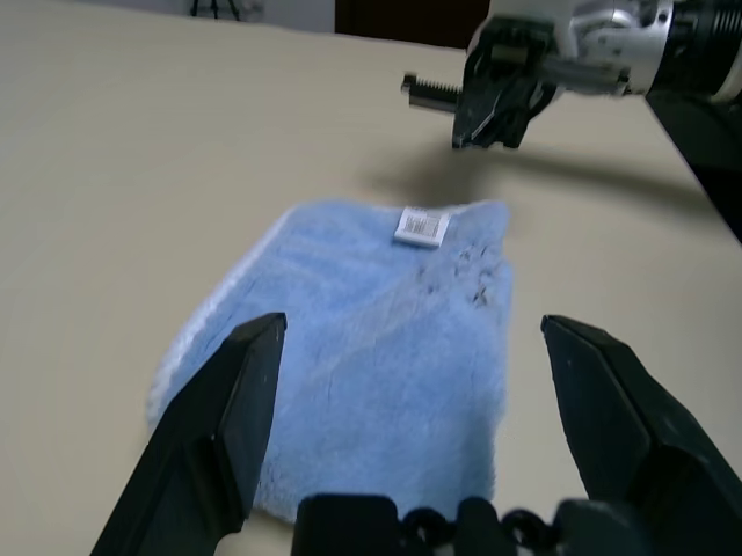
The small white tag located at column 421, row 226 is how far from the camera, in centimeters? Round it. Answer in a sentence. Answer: In this image, the depth of the small white tag located at column 421, row 226 is roughly 27cm.
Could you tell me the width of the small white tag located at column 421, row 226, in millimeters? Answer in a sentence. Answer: In reality, the small white tag located at column 421, row 226 is 28mm wide.
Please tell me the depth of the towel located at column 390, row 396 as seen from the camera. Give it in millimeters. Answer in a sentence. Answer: From the lens, the towel located at column 390, row 396 is about 185mm away.
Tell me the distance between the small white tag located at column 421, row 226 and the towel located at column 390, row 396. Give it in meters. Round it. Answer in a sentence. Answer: The straight-line distance between the small white tag located at column 421, row 226 and the towel located at column 390, row 396 is 0.12m.
